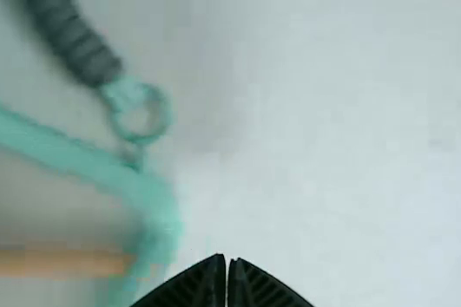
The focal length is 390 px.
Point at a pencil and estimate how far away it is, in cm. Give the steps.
Location: (43, 261)
Opposite edges: (43, 277), (44, 249)
Apparent size = √((44 - 43)² + (277 - 249)²) = 28 px
Actual size ≈ 1.2 cm
Distance = focal length · actual size / apparent size = 390 · 1.2 / 28 = 16.7 cm
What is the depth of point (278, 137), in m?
0.174
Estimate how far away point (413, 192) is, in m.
0.192
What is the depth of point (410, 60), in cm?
17.5
